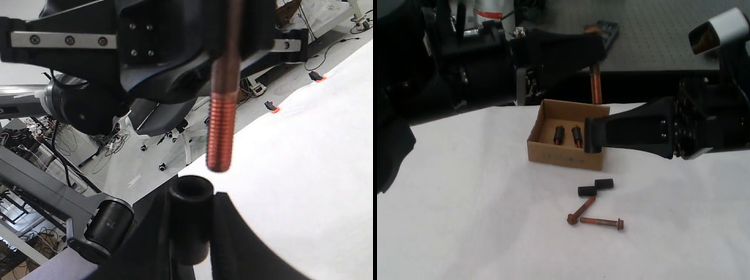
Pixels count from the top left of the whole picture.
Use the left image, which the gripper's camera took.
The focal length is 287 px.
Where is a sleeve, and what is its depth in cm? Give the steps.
Location: (190, 219)
Edges: (190, 265), (191, 175)
Size in the image = √((191 - 190)² + (265 - 175)²) = 90 px
True size ≈ 3.5 cm
Distance = focal length × true size / size in the image = 287 × 3.5 / 90 = 11.2 cm
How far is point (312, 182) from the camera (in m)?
0.49
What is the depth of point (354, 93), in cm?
59.6
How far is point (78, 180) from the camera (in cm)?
311.4
